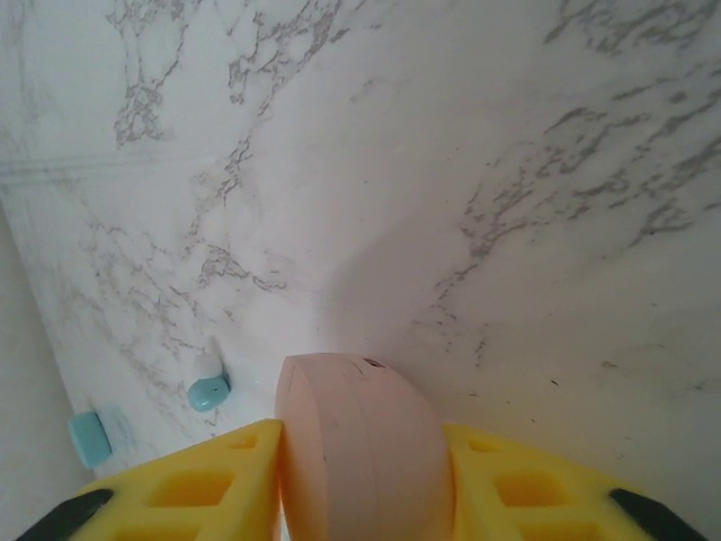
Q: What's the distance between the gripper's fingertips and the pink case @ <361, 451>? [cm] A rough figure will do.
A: It's 2cm.
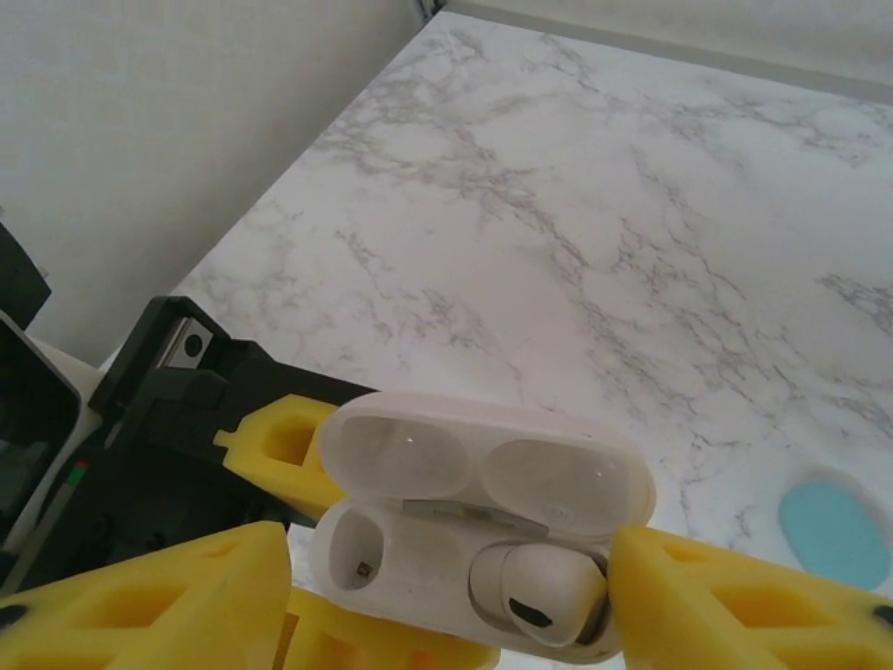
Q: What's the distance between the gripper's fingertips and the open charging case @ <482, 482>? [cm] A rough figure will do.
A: It's 1cm.
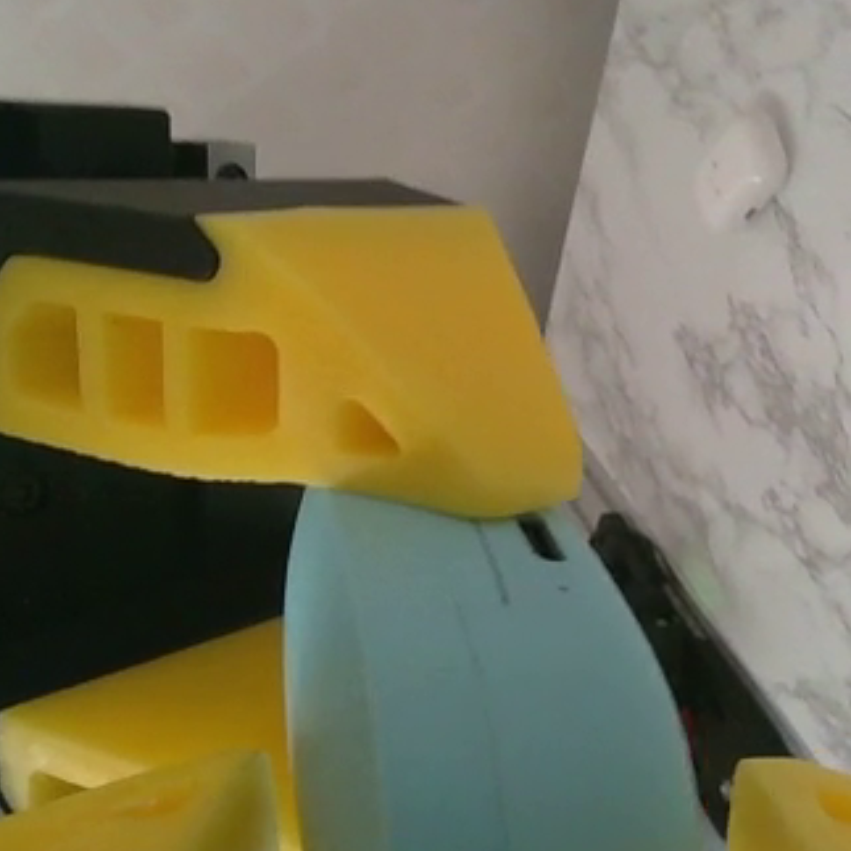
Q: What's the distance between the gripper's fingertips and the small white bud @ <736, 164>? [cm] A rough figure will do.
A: It's 43cm.
